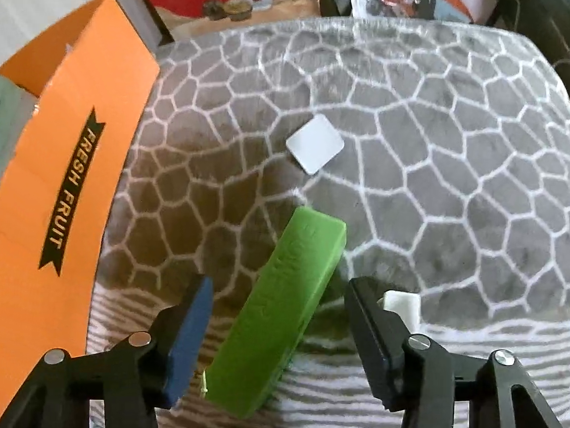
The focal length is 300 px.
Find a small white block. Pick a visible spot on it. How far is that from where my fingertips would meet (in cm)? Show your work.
Where the fingertips would meet: pixel (280, 284), depth ~ 12.9 cm
Small white block: pixel (316, 142), depth ~ 15.9 cm
Ahead = object depth - fingertip depth = 15.9 - 12.9 = 3.0 cm
Right of the fingertips ~ 1.9 cm
Down from the fingertips ~ -6.8 cm
Total distance = sqrt(ahead**2 + right**2 + down**2) = sqrt(3.0**2 + 1.9**2 + (-6.8)**2) = 7.7 cm
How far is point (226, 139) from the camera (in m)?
0.190
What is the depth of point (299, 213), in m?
0.134
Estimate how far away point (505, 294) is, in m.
0.114
